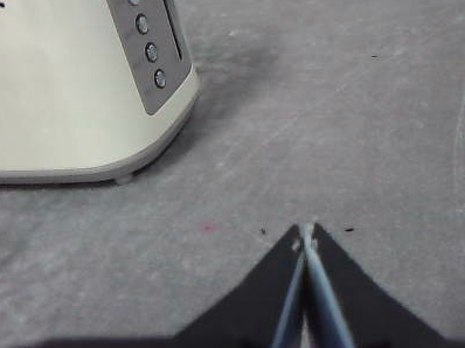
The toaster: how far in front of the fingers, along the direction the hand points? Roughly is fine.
215 mm
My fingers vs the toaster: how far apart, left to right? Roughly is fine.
152 mm left
